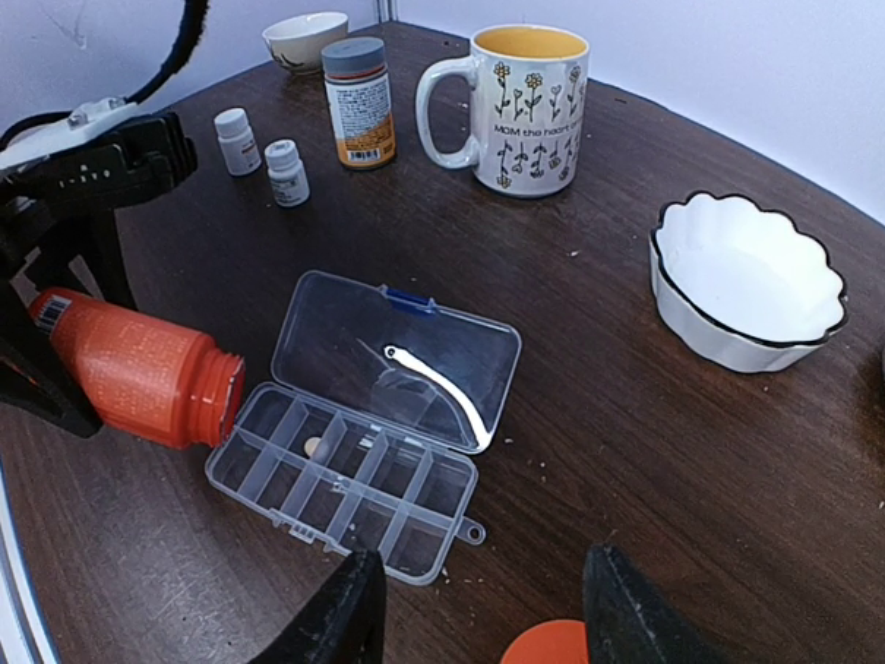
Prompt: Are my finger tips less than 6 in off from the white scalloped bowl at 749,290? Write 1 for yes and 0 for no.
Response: 0

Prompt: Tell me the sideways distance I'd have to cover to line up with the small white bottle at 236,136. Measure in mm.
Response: left: 219 mm

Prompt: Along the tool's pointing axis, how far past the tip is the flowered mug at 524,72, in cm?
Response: 27.7 cm

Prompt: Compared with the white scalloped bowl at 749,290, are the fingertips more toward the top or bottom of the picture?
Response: bottom

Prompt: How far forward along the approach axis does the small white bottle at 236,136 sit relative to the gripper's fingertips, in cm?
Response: 36.1 cm

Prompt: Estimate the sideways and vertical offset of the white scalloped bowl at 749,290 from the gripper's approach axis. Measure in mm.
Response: right: 189 mm; down: 26 mm

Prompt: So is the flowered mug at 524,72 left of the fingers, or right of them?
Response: right

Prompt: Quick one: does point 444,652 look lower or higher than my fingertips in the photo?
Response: lower

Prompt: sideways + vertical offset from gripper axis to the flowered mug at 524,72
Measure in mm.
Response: right: 30 mm; up: 110 mm

